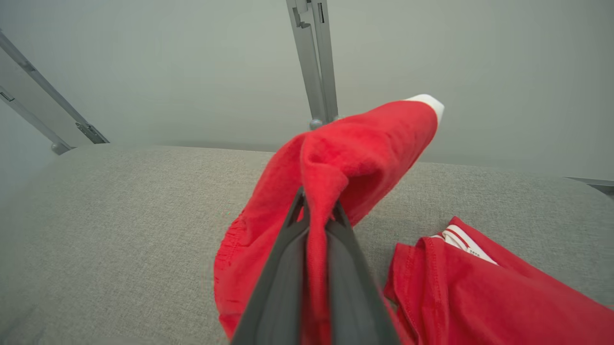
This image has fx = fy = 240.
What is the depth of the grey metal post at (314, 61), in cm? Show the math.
True size ≈ 6.8 cm
Edges: (300, 64), (332, 58)
Size in the image = √((332 - 300)² + (64 - 58)²) = 33 px
Distance = focal length × true size / size in the image = 240 × 6.8 / 33 = 49.5 cm
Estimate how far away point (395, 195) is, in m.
0.284
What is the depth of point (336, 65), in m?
0.484
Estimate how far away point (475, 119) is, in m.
0.498
